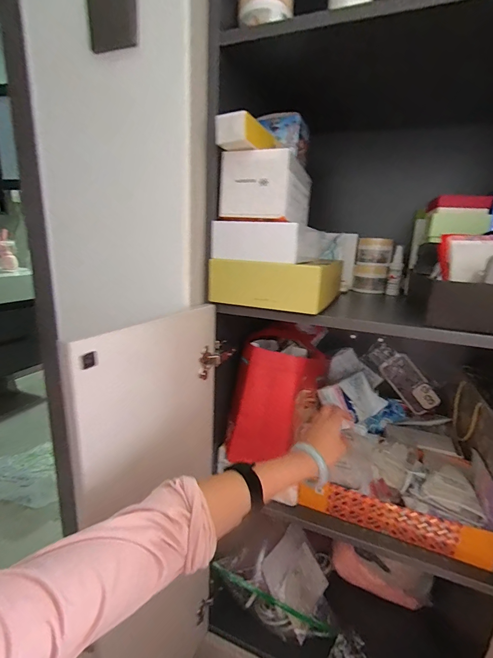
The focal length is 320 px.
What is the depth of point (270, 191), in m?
0.551
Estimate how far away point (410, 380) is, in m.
0.869
